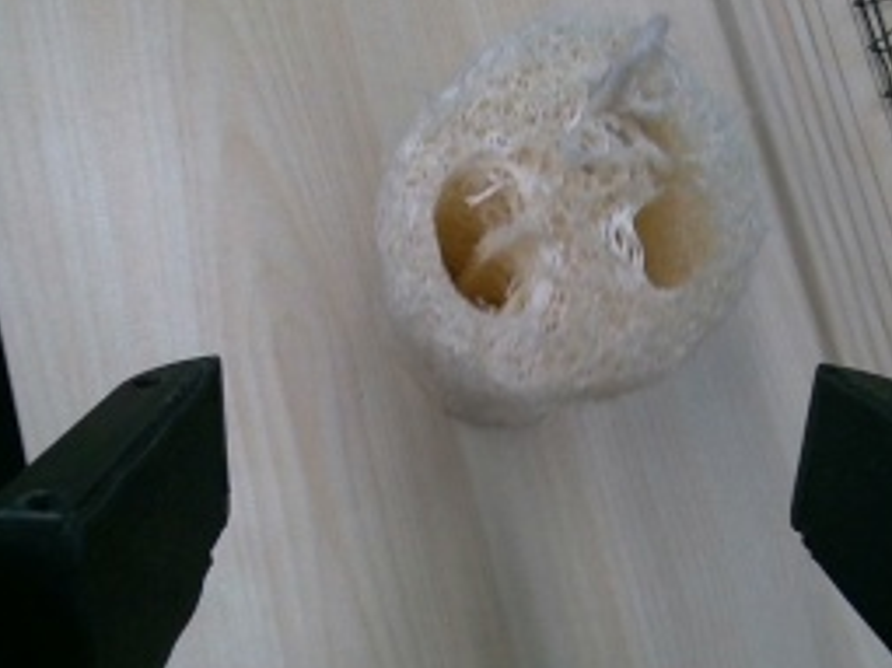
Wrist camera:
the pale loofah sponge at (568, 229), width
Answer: 6.4 centimetres wide.
